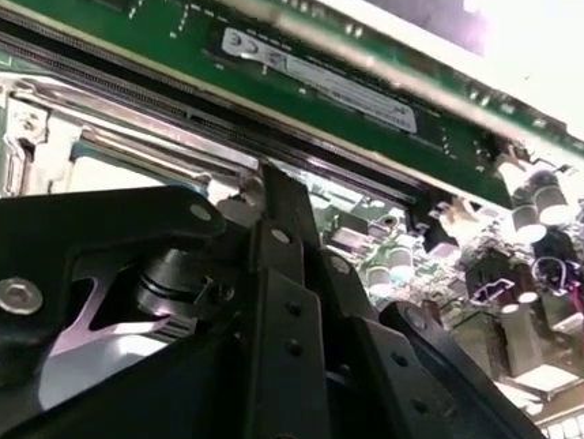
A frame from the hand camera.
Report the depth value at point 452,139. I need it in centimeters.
It's roughly 13.5 cm from the lens.

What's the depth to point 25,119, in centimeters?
That's 14.6 cm.

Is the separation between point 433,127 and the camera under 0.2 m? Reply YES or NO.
YES

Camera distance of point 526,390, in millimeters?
Roughly 200 mm from the viewpoint.

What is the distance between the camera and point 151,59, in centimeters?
Looks like 10.1 cm.

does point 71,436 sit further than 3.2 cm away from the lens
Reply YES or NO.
YES

